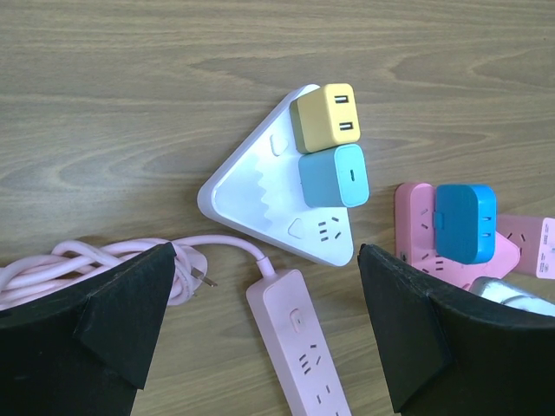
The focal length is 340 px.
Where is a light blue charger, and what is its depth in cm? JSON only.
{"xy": [334, 178], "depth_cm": 23.0}
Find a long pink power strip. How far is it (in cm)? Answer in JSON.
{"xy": [280, 302], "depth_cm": 26.4}
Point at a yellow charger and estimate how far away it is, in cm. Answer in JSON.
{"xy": [324, 119], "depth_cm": 22.4}
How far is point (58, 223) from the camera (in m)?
0.241
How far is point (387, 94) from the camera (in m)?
0.327
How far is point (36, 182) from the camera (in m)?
0.236
